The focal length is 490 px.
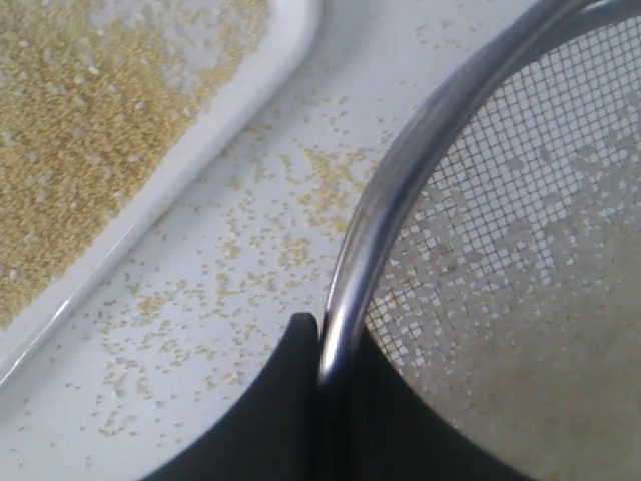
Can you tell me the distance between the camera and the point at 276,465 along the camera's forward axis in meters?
0.061

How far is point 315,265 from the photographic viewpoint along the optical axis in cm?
21.7

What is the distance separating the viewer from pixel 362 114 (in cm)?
21.1

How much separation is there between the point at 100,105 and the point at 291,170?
0.080m

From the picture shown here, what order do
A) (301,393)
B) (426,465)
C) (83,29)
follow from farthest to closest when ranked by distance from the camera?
(83,29) > (301,393) > (426,465)

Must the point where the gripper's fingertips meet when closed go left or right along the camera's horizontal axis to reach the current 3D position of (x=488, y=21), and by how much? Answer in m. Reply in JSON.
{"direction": "right", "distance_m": 0.070}

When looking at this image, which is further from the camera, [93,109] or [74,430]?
[74,430]

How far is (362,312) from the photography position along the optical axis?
9.3 centimetres

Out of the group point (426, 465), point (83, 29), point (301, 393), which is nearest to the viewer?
point (426, 465)

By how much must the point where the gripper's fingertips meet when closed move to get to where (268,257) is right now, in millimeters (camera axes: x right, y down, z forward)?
(-24, -15, 95)

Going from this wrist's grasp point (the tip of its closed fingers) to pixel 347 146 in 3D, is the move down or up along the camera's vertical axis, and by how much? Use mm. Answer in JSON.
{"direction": "up", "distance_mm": 62}

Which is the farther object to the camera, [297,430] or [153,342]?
[153,342]

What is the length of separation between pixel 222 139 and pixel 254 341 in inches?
3.49

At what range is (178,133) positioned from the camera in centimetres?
20.0

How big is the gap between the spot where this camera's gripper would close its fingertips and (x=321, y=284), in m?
0.098

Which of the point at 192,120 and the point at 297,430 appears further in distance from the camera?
the point at 192,120

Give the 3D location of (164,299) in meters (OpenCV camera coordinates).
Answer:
(-0.067, 0.035, 0.213)

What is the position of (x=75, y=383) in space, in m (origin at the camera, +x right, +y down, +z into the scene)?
(-0.105, 0.071, 0.213)

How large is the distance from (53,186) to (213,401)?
113 mm

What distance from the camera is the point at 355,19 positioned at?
206mm

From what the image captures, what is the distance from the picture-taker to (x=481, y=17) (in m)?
0.210

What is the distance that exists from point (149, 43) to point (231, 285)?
0.104 m

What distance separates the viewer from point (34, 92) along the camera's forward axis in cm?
19.2

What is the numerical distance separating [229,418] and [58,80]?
169 mm

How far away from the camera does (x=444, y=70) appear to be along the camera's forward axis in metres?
0.211

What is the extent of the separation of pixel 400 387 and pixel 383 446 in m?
0.018

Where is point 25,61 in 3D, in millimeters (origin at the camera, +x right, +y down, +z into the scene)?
(-113, -60, 191)
